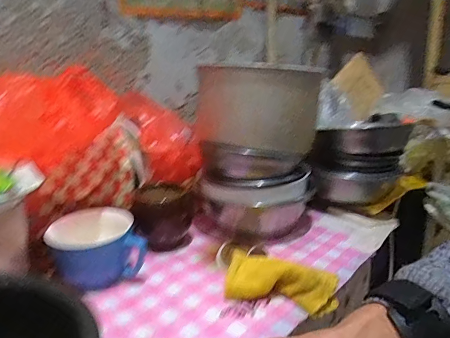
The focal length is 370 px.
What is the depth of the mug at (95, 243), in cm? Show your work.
Edge pixels: (43, 241), (147, 241)
Real span ~ 15.1 cm
Span in pixels = 147 - 43 = 104 px
Distance = focal length * real span / span in pixels = 370 * 15.1 / 104 = 53.7 cm
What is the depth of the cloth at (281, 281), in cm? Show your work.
Edge pixels: (225, 274), (338, 303)
Real span ~ 16.0 cm
Span in pixels = sqrt((338 - 225)**2 + (303 - 274)**2) = 117 px
Distance = focal length * real span / span in pixels = 370 * 16.0 / 117 = 50.6 cm
